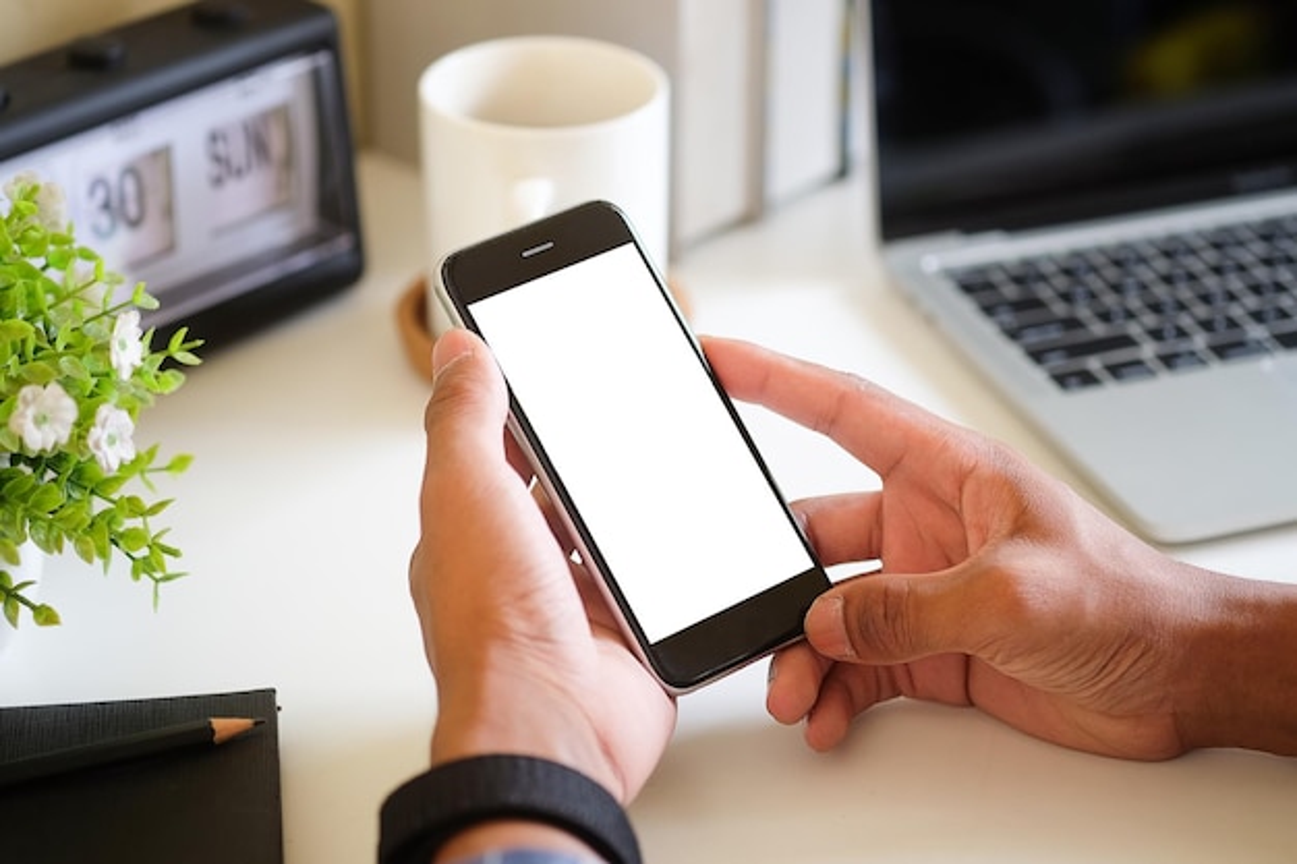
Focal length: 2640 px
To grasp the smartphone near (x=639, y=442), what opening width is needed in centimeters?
5.5
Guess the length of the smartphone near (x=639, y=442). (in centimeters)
13.3
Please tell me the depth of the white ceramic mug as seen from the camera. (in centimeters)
81.6
